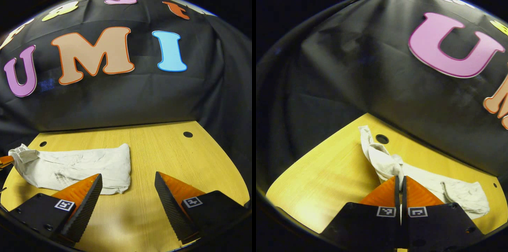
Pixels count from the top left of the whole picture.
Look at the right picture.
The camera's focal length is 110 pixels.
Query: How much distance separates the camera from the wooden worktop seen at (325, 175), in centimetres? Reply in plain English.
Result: Looking through the camera, the wooden worktop seen at (325, 175) is about 21.7 centimeters away.
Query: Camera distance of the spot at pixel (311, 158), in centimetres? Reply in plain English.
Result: The spot at pixel (311, 158) lies at roughly 23.7 centimeters from the camera.
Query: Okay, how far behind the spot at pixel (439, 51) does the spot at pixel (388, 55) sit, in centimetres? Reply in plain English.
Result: Taking the spot at pixel (439, 51) as the reference, the spot at pixel (388, 55) is farther away by 6.9 centimeters.
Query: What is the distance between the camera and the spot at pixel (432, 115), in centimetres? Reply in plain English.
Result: The spot at pixel (432, 115) is at a depth of 39.1 centimeters.
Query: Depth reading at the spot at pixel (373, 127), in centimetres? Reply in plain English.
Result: The image puts the spot at pixel (373, 127) at a depth of 47.1 centimeters.
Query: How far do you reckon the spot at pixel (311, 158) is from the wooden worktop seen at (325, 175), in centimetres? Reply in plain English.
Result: In the real scene, the spot at pixel (311, 158) and the wooden worktop seen at (325, 175) are separated by 6.4 centimeters, point to point.
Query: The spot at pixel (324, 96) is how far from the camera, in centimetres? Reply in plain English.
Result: Along the camera's viewing axis, the spot at pixel (324, 96) is 43.2 centimeters out.
